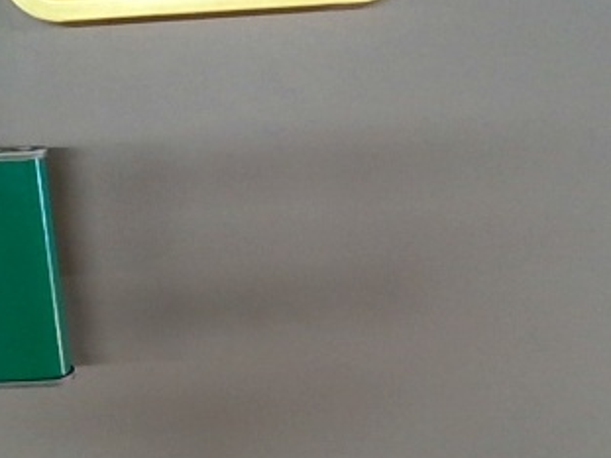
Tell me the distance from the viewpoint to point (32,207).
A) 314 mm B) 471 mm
B)
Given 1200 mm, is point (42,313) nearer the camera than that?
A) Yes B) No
A)
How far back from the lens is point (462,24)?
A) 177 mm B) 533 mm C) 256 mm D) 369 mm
B)
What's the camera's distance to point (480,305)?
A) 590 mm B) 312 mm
A)
